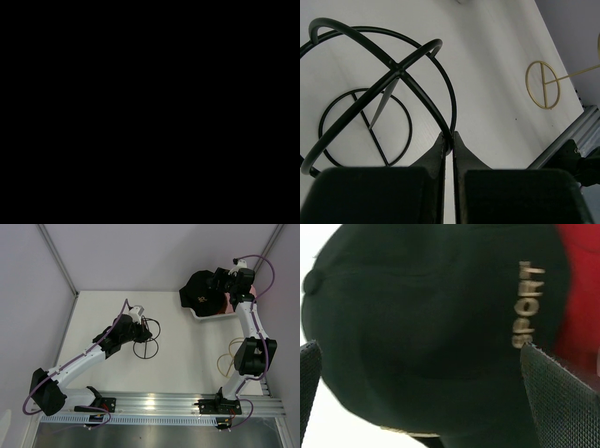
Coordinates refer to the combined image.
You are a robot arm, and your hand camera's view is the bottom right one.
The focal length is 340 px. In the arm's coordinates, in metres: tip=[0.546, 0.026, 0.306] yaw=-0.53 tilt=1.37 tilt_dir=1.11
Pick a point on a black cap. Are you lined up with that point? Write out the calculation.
Black cap: at (438, 306)
Spot straight below the gripper: (440, 365)
Offset right in the image ≈ 0.003 m
Offset up in the image ≈ 0.028 m
Image right, in the arm's axes = (cos(yaw), sin(yaw)) = (cos(-0.53), sin(-0.53)) = (0.863, -0.506)
Image up, in the arm's axes = (-sin(yaw), cos(yaw)) = (0.506, 0.863)
Move = offset right × image right + offset up × image up = 0.003 × (0.863, -0.506) + 0.028 × (0.506, 0.863) = (0.017, 0.023) m
New position = tip + move = (0.546, 0.026) + (0.017, 0.023) = (0.563, 0.049) m
Distance to move = √(0.017² + 0.023²) = 0.029 m
Lined up (within 0.02 m)? 0.029 ≥ 0.02, so no
